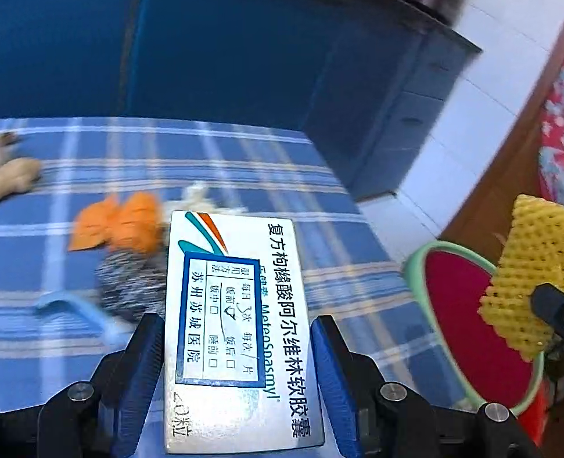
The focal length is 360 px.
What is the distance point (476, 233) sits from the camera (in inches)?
52.67

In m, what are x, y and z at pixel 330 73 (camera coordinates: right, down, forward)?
(0.125, -0.377, 0.812)

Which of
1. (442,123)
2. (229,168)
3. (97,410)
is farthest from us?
(442,123)

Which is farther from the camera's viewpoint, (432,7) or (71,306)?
(432,7)

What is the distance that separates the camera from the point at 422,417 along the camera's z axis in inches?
2.75

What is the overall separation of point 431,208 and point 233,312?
153.7 centimetres

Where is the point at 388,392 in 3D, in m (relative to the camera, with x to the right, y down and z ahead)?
(0.027, 0.040, 0.079)

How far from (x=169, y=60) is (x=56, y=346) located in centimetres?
52.8

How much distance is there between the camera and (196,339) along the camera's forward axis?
0.106m

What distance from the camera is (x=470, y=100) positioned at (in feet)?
4.016

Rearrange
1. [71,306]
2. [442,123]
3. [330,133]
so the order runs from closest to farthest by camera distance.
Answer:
[71,306]
[330,133]
[442,123]

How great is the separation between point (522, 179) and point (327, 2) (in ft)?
3.241

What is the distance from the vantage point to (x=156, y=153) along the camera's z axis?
1.135 ft

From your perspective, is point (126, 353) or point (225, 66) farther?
point (225, 66)

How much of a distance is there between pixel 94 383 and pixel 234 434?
4.3cm

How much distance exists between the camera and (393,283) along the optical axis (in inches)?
12.78

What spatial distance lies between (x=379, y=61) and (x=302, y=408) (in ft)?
3.203

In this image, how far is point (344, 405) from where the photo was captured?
3.18 inches

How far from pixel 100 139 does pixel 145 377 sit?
320 millimetres

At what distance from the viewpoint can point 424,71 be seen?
41.19 inches

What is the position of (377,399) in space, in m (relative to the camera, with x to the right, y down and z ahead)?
(0.024, 0.041, 0.077)

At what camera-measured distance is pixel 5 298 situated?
7.18 inches

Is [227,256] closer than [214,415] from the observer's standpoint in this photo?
No
